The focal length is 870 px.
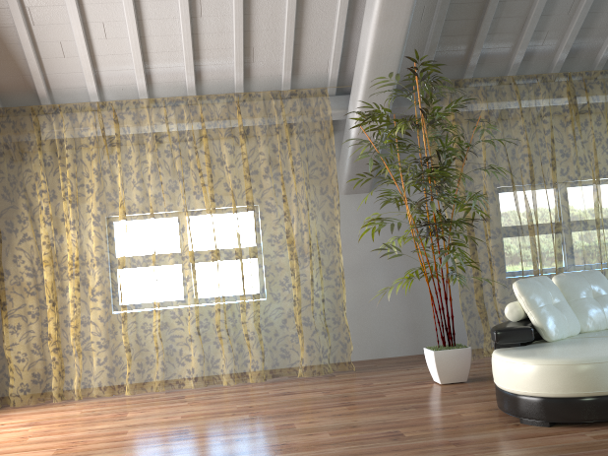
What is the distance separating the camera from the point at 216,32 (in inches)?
285

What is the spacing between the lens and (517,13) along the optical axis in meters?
7.50

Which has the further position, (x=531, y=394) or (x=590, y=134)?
(x=590, y=134)

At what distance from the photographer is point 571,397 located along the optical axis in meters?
4.72

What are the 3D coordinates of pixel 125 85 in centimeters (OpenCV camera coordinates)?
(-158, -126, 770)

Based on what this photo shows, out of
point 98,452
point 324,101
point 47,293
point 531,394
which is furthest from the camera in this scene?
point 47,293

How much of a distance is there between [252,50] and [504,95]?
6597 millimetres

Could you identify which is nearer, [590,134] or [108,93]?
[108,93]

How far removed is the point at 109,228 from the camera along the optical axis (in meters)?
14.9

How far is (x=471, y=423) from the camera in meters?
5.07

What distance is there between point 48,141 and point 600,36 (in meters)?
11.0

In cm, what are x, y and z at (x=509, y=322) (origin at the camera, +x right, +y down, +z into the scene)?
(132, 61, 560)

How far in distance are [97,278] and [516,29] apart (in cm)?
978

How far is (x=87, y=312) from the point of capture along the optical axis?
617 inches

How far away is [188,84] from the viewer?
7.69 m

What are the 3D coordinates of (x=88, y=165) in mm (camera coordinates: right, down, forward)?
(-3839, -1104, 15525)

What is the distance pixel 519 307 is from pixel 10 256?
12.5 metres

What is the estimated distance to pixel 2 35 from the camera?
22.9ft

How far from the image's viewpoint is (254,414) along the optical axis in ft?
19.9

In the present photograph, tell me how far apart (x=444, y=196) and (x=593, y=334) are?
4.79ft

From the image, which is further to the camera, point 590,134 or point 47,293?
point 47,293

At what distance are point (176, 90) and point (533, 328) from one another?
394cm

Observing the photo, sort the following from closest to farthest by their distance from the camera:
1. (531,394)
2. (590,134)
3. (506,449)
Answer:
(506,449) → (531,394) → (590,134)
